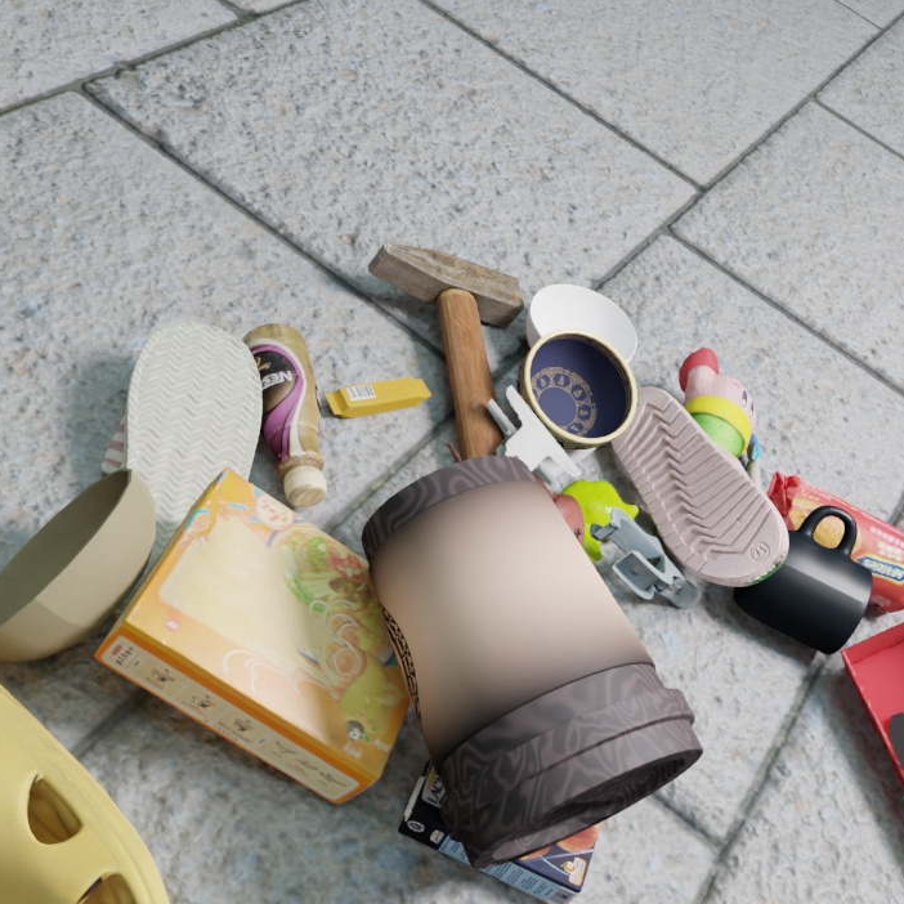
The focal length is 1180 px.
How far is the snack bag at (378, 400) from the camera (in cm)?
105.9
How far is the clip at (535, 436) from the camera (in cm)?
102.8
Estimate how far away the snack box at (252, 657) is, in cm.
81.7
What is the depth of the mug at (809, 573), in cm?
103.8
